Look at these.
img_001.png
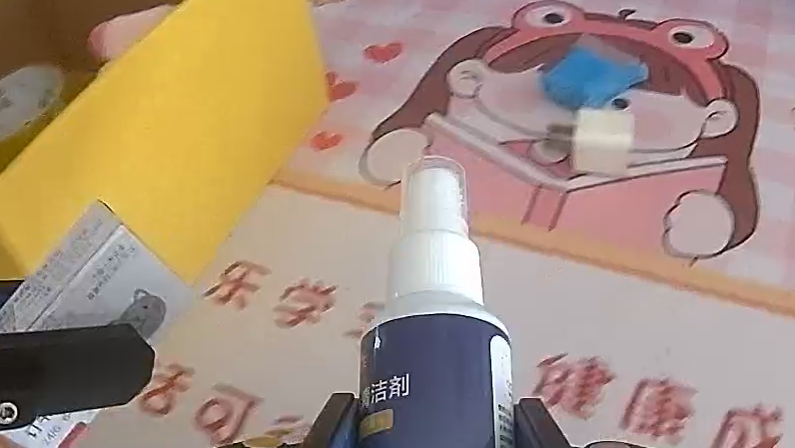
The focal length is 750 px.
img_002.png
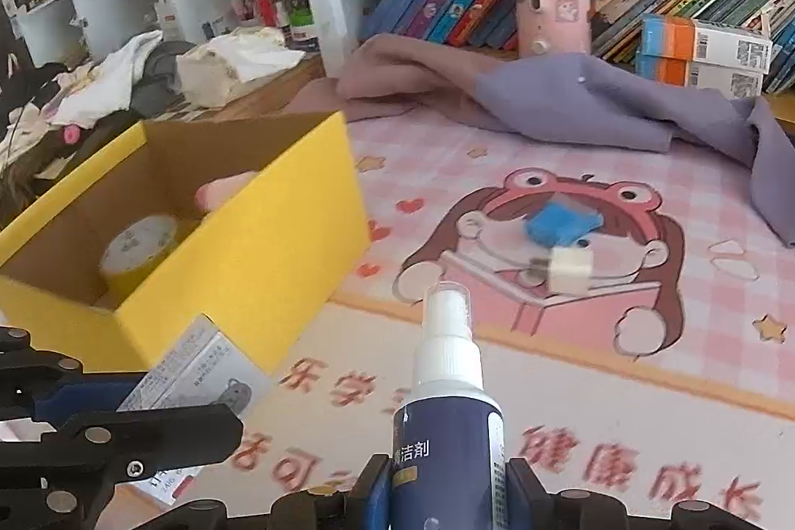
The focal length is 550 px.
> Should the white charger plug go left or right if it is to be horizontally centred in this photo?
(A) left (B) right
A
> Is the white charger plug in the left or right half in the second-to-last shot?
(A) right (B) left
A
